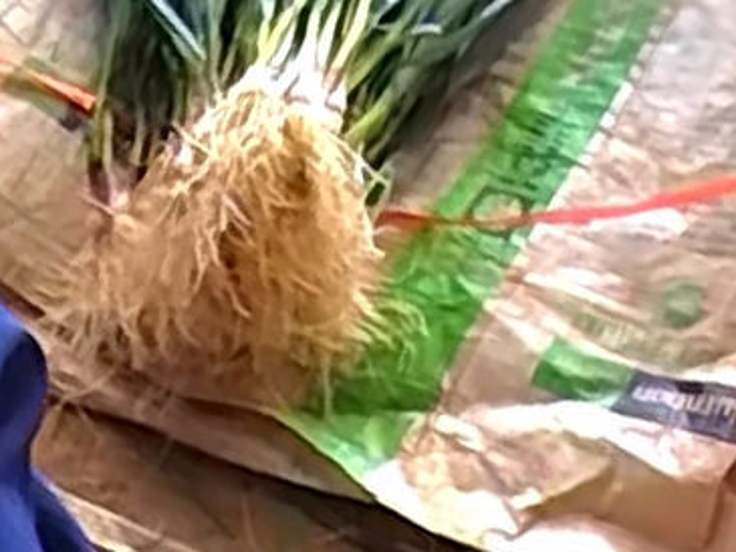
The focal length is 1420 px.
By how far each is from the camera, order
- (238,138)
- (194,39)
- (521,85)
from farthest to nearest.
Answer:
(521,85)
(194,39)
(238,138)

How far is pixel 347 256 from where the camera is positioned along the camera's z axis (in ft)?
2.862

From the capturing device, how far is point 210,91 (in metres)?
0.880

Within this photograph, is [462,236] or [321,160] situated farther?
[462,236]

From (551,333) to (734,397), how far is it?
0.125m

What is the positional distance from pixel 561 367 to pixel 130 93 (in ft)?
1.157

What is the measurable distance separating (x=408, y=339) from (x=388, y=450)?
7.4 centimetres

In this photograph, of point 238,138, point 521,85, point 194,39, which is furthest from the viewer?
point 521,85

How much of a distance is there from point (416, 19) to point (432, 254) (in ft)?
0.511

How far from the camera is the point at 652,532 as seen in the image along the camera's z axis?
2.648 feet

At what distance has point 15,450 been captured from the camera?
32.0 cm

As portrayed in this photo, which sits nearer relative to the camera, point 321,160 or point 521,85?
point 321,160

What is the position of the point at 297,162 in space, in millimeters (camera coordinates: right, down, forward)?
(-42, -67, 838)

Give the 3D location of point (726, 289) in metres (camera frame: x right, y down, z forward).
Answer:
(0.212, 0.007, 0.870)

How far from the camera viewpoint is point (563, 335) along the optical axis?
902 millimetres

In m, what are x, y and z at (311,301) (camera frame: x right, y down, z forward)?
(-0.035, 0.015, 0.866)

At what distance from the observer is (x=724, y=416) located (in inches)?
32.11

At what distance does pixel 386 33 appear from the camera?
0.939m

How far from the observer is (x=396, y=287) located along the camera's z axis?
92.7 centimetres

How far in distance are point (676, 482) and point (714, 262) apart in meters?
0.147

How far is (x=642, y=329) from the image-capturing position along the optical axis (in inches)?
34.99

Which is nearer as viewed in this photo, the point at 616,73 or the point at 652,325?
the point at 652,325

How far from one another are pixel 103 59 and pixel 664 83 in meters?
0.389
